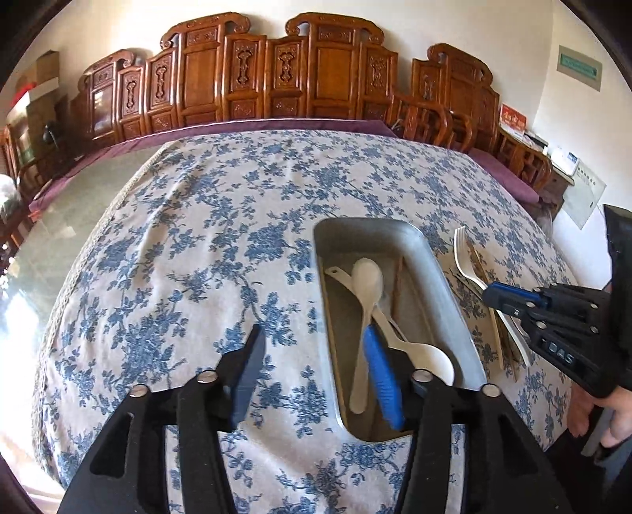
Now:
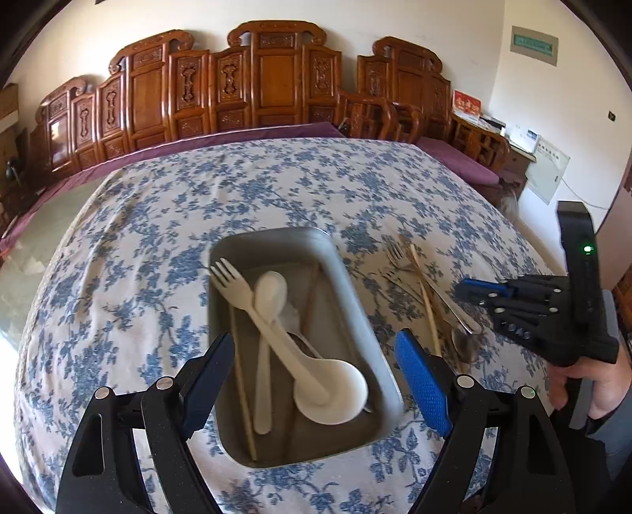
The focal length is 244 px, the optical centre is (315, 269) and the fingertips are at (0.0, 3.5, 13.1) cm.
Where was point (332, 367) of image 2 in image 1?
[426, 352]
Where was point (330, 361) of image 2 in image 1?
[424, 345]
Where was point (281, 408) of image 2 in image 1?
[374, 389]
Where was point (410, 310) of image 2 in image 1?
[475, 309]
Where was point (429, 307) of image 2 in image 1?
[492, 309]
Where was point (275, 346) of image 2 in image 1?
[382, 328]
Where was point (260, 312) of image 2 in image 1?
[362, 297]
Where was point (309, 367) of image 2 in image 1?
[408, 351]
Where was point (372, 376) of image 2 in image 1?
[456, 362]
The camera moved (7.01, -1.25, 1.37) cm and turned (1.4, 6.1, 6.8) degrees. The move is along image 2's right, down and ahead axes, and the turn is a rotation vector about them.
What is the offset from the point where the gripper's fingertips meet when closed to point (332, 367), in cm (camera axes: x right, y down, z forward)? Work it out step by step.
Same point in image 1: (426, 352)
Lens distortion: too large to triangulate
Estimated depth ≈ 18.3 cm
Right of the camera ≈ 1.3 cm
Down from the camera ≈ 7.9 cm
From the fingertips = (right, down, depth) - fingertips = (1.3, 7.9, 18.3) - (0.0, 3.5, 13.1) = (1.3, 4.4, 5.2) cm
Is that point where the fingertips would close? no
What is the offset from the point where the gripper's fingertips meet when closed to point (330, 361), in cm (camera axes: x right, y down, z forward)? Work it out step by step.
Same point in image 1: (424, 345)
Lens distortion: too large to triangulate
Estimated depth ≈ 18.8 cm
Right of the camera ≈ 1.2 cm
Down from the camera ≈ 7.5 cm
From the fingertips = (right, down, depth) - fingertips = (1.2, 7.5, 18.8) - (0.0, 3.5, 13.1) = (1.2, 4.0, 5.7) cm
Is that point where the fingertips would close? no
